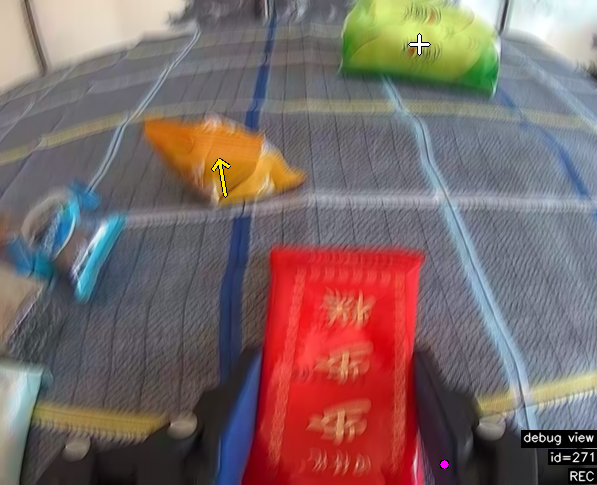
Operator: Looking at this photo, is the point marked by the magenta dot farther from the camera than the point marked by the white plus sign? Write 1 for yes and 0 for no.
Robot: 0
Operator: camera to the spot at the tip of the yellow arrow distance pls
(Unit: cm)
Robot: about 16.9 cm
